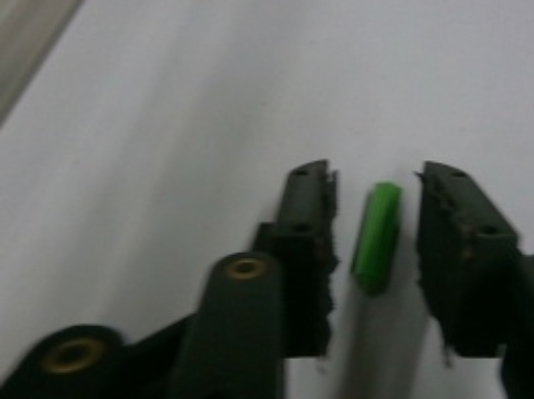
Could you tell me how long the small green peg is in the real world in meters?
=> Roughly 0.028 m
